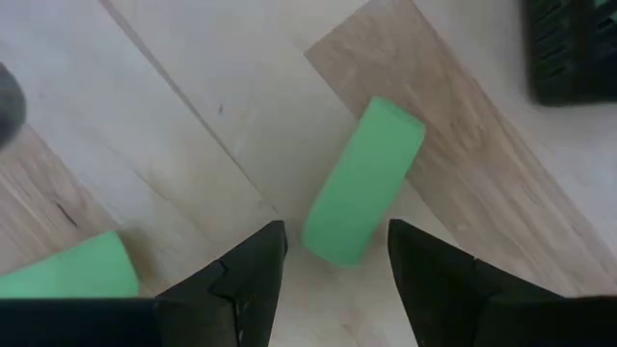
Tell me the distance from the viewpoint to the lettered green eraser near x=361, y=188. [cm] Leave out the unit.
9.8
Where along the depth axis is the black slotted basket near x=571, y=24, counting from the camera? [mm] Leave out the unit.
94
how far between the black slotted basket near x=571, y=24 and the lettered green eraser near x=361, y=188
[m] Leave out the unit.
0.081
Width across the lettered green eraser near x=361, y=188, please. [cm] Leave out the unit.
2.1
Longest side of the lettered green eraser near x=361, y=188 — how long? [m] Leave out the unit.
0.054
